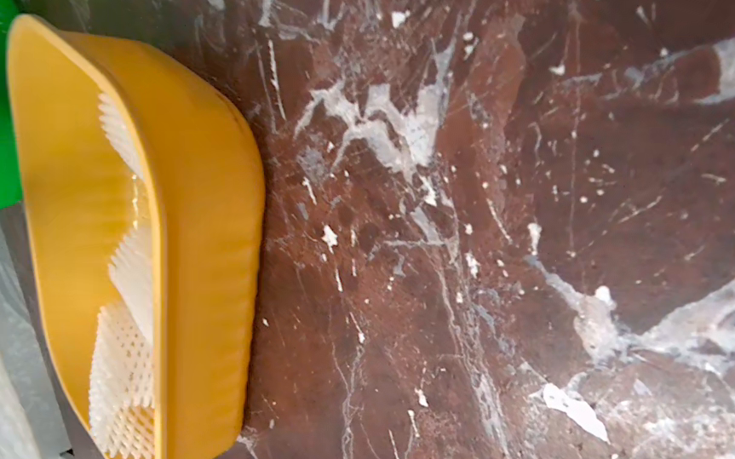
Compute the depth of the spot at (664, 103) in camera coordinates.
Its depth is about 0.158 m.
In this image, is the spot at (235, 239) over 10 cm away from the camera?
Yes.
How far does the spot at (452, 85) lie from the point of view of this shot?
The depth is 0.209 m.
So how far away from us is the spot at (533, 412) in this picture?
Maybe 0.205 m.
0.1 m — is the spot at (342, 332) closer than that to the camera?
No.
